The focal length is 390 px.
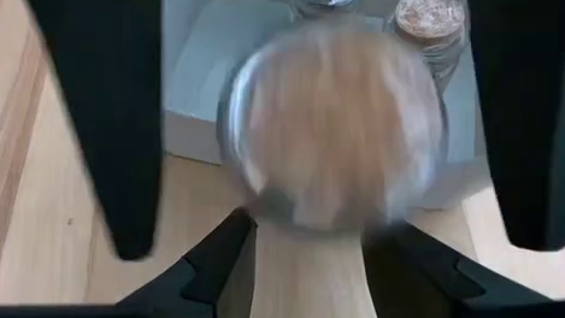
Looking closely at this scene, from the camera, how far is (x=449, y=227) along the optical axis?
0.645 feet

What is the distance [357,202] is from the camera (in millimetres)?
69

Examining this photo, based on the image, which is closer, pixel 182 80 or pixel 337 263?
pixel 337 263

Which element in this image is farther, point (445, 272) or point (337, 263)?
point (337, 263)

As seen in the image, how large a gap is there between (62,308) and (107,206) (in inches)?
1.29

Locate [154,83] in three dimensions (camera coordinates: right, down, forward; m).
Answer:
(-0.027, -0.016, 0.080)

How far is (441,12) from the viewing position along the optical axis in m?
0.175

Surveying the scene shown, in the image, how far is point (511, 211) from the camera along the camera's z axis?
7.7 cm

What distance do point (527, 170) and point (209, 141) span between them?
0.135 meters

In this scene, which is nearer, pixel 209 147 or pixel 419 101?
pixel 419 101

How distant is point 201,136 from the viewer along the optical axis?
0.178 metres

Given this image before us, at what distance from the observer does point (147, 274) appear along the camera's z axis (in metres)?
0.187

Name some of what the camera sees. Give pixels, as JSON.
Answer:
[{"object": "small round clear glass jar", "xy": [335, 128]}]

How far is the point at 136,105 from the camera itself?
70mm

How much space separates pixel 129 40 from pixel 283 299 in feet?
0.474

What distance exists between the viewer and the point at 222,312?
6.5 cm

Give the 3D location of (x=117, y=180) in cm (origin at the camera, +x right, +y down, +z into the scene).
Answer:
(-2.8, 0.4, 6.6)

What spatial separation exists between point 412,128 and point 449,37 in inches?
4.92
